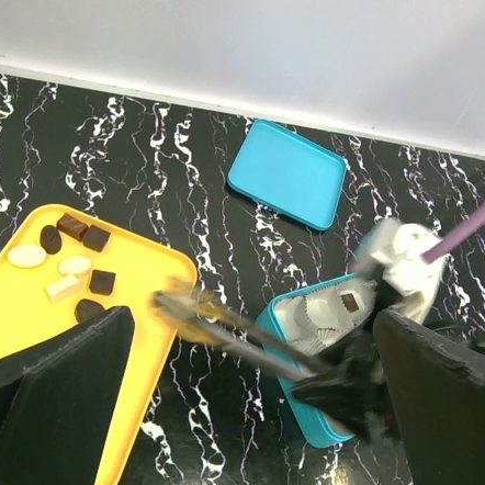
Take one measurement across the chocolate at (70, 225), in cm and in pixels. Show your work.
Physical size: about 3.5 cm
Edges: (59, 219), (83, 233)
Size in pixels = sqrt((83 - 59)^2 + (233 - 219)^2) = 28 px
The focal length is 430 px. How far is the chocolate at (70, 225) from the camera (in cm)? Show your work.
Distance from the camera = focal length * physical size / size in pixels = 430 * 3.5 / 28 = 53.8 cm
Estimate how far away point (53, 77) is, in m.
0.665
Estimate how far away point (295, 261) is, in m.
0.643
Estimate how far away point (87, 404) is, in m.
0.112
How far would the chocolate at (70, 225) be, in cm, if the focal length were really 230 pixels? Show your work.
Distance from the camera = focal length * physical size / size in pixels = 230 * 3.5 / 28 = 28.8 cm
